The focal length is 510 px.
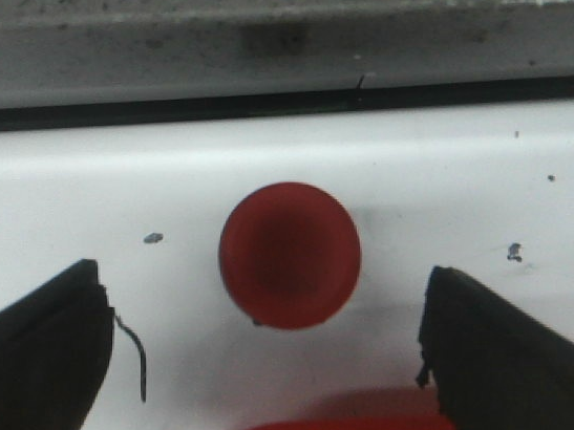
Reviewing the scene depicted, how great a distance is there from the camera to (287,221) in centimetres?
14.3

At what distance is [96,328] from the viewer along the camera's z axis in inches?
3.98

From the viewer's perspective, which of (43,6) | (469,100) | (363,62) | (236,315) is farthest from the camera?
(469,100)

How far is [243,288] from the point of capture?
13.9 centimetres

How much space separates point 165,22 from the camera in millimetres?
131

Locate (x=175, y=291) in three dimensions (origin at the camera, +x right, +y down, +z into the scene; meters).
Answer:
(-0.045, 0.031, 0.210)

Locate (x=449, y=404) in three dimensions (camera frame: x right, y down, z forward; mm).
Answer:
(32, 37, 105)

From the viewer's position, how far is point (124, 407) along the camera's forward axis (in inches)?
7.93

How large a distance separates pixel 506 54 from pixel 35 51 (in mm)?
140

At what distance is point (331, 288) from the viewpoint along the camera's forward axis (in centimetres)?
13.9

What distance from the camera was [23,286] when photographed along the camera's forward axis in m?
0.21

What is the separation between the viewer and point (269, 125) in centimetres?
22.4

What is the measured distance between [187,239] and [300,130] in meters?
0.07

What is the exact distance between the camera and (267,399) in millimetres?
199

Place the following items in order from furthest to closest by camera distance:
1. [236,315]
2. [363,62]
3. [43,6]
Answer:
1. [236,315]
2. [363,62]
3. [43,6]

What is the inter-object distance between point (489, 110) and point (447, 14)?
10.5 cm

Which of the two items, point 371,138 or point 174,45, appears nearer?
point 174,45

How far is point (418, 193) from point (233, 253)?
0.11m

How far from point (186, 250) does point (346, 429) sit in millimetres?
92

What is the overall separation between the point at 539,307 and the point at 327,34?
5.61 inches

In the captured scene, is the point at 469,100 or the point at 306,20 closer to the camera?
the point at 306,20

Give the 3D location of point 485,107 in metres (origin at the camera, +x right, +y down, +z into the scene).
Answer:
(0.087, -0.047, 0.228)

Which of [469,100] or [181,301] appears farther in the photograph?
[469,100]
